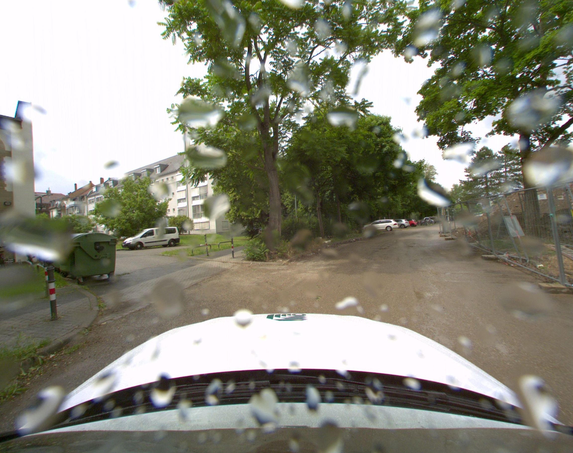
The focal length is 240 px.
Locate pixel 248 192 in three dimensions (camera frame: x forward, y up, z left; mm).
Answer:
(10911, 1527, 1746)

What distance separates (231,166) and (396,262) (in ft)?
24.0

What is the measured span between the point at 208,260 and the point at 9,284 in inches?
236

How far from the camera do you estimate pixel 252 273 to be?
771cm

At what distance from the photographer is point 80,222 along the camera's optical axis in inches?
2468

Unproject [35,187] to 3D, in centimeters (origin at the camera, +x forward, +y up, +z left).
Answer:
(1321, 212, 1403)

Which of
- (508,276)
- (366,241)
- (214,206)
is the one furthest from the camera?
(214,206)

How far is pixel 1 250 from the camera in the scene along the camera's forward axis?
12197 mm

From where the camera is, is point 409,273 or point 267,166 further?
point 267,166

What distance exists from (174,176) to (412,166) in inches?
1607

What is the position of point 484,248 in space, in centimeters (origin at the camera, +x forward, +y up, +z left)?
(974, -87, -783)

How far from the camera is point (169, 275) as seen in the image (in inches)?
311

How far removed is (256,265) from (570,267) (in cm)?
860

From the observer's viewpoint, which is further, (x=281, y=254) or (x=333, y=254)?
(x=333, y=254)

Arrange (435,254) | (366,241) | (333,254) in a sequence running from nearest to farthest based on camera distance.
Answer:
(435,254)
(333,254)
(366,241)

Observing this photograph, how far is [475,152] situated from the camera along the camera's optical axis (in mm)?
12001

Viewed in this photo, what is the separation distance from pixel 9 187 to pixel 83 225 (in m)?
62.3

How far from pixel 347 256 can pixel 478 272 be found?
4386 mm

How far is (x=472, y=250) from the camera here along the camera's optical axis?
31.7 feet

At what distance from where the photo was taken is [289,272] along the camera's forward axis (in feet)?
24.6

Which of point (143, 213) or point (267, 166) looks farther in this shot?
point (143, 213)

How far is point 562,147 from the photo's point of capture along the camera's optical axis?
1086 centimetres

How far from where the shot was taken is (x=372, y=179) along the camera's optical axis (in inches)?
875
